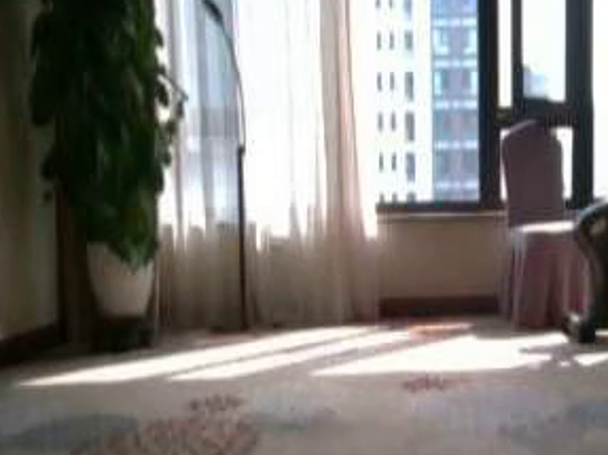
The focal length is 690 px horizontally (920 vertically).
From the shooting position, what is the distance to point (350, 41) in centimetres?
424.8

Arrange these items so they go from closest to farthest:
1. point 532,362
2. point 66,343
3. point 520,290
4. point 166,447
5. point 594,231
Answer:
1. point 166,447
2. point 532,362
3. point 594,231
4. point 520,290
5. point 66,343

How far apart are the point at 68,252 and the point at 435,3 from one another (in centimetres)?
241.2

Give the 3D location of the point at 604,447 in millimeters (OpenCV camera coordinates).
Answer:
(867, 476, 1839)

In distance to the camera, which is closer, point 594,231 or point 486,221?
point 594,231

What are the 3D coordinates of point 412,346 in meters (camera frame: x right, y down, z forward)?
(0.538, 0.440, 3.367)

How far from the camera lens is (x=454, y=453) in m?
1.904

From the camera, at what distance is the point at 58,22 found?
3.729 m

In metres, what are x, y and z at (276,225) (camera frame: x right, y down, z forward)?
(-0.144, -0.003, 4.308)

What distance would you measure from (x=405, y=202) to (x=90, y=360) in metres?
1.955

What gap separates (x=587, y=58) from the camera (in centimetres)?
422.4

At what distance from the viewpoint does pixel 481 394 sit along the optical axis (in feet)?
8.041

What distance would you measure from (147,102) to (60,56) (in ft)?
1.332

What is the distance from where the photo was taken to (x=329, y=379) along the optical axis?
2.850m

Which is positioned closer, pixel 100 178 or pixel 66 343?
pixel 100 178

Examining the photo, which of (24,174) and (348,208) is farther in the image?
(348,208)

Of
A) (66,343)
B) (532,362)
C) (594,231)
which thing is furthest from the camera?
(66,343)

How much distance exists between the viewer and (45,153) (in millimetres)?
4049

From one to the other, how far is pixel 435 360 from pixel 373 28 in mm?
1914

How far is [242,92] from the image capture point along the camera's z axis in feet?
13.953

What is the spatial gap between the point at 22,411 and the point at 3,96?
1.436m

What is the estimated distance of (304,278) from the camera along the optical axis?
4268mm

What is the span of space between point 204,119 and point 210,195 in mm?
339
